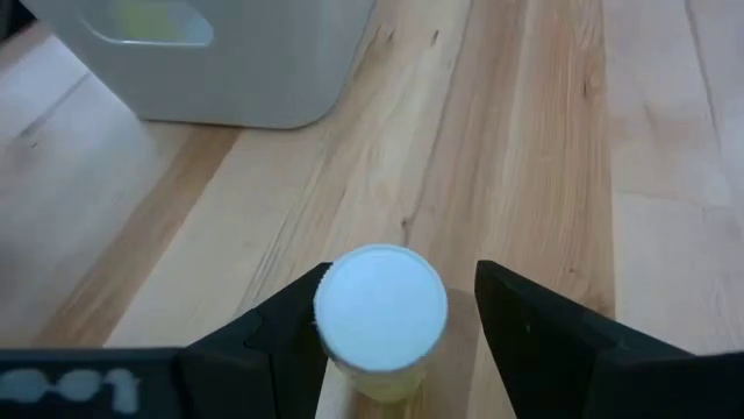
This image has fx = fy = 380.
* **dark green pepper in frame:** N
* **bottle (x, y):** [380, 309]
